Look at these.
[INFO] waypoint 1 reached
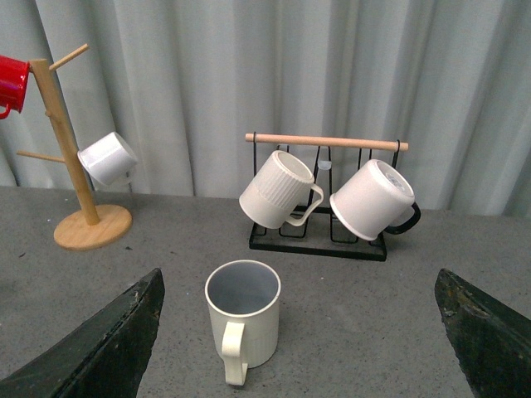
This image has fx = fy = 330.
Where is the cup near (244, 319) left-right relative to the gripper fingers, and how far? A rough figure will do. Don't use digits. Left three centimetres
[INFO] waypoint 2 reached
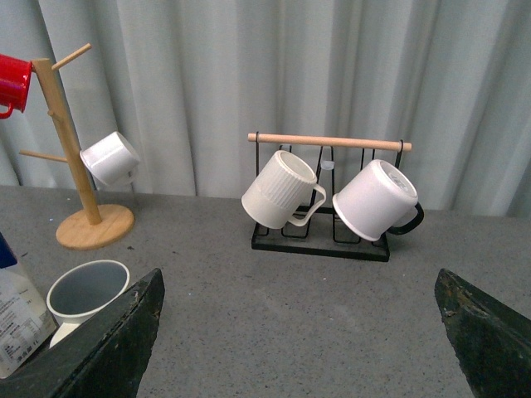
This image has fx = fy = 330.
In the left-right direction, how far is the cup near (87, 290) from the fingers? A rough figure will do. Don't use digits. Left twenty-two centimetres
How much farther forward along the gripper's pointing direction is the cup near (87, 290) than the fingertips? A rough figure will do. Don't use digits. Twenty-one centimetres
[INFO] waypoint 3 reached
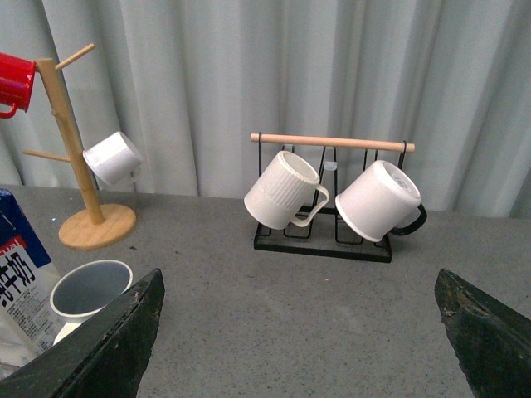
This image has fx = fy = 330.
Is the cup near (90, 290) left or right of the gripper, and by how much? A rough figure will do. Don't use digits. Left twenty-two centimetres
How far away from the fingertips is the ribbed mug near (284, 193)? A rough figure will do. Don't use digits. Thirty-eight centimetres
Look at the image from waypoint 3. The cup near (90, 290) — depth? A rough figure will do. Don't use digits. Thirty-eight centimetres
